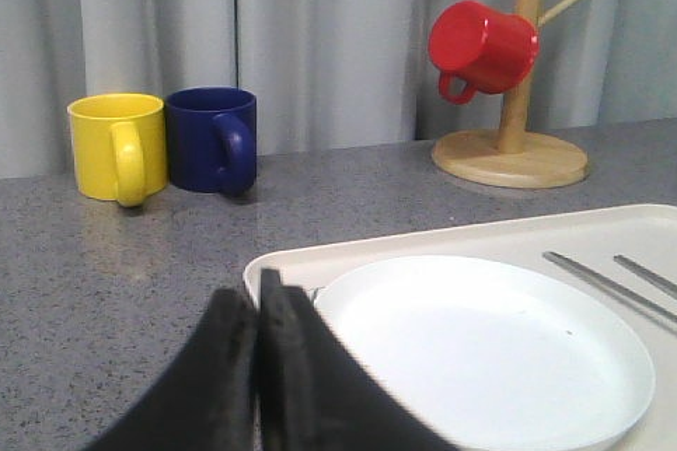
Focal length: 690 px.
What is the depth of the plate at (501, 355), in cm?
40.0
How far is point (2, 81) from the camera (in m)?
0.658
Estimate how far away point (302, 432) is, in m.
0.078
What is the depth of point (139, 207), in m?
0.615
